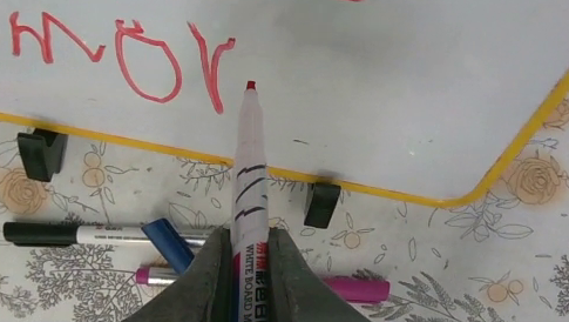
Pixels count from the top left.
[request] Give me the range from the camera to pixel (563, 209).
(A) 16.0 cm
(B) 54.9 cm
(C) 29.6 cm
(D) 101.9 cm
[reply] (C)
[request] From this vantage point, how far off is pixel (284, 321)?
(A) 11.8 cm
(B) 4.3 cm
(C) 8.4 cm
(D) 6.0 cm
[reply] (C)
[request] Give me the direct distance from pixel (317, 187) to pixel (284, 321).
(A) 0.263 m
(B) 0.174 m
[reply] (B)
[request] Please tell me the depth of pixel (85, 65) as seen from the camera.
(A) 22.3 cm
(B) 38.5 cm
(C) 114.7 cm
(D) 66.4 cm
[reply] (A)
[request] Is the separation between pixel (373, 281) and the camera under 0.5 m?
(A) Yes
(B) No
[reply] (A)
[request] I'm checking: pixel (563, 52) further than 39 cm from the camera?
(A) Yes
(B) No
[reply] (B)
